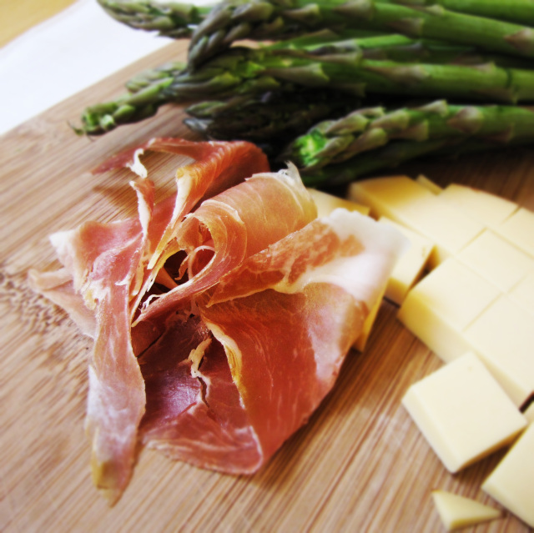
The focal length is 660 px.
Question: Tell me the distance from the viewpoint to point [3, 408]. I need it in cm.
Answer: 16.6 cm

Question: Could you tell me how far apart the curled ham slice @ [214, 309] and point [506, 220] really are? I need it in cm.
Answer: 9.6 cm

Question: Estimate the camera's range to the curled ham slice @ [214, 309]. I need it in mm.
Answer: 177 mm

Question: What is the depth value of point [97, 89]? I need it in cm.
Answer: 24.5 cm

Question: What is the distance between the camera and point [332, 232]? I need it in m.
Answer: 0.179 m

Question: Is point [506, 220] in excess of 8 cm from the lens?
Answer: yes

